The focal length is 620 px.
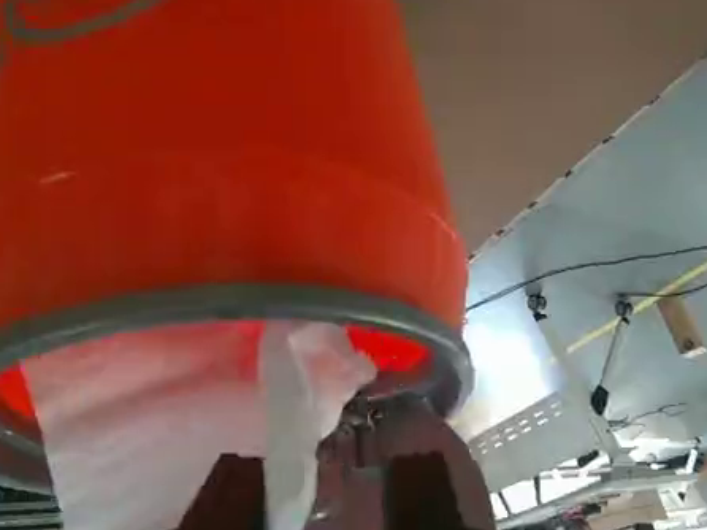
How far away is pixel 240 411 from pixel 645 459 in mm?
5314

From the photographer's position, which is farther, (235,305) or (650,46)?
(650,46)

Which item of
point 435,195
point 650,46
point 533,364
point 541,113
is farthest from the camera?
point 533,364

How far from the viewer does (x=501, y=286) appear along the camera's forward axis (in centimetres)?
216.6

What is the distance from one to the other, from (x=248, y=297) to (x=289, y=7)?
0.10 meters

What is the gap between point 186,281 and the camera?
13.5cm

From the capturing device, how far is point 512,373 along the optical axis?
274.2 cm

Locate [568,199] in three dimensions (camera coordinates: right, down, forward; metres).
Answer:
(0.635, -0.194, 1.799)

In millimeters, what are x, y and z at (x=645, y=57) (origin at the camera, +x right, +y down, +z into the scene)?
(175, -124, 365)

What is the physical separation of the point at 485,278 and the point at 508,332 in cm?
44.2

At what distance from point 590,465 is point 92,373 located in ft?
7.25

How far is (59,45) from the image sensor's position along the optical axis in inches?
6.72

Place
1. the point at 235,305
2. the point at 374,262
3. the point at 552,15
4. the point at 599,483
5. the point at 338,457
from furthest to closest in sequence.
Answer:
the point at 599,483, the point at 552,15, the point at 338,457, the point at 374,262, the point at 235,305

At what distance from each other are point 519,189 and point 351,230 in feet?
1.09

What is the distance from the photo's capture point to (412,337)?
6.32 inches

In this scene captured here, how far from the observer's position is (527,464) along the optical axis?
7.545 ft

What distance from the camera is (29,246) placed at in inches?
5.64

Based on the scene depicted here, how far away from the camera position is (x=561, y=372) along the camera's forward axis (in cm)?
233.2

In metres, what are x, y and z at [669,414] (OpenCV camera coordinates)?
(2.136, 1.012, 4.018)

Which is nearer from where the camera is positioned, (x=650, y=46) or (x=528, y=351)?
(x=650, y=46)

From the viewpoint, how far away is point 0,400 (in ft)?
0.62

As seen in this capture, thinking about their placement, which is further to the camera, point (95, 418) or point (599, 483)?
point (599, 483)

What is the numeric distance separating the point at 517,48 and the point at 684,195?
1792 millimetres
